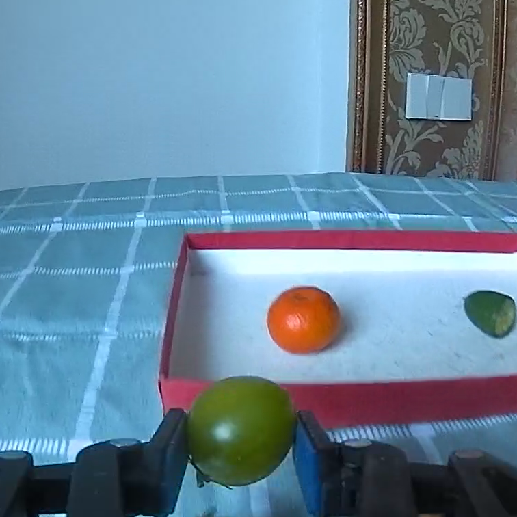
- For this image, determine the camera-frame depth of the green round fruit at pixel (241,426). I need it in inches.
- The depth is 5.2in.
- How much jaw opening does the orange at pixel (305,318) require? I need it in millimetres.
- 45mm
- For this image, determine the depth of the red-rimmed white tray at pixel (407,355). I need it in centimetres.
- The depth is 31.5cm.
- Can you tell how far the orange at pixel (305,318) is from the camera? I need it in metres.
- 0.299m.
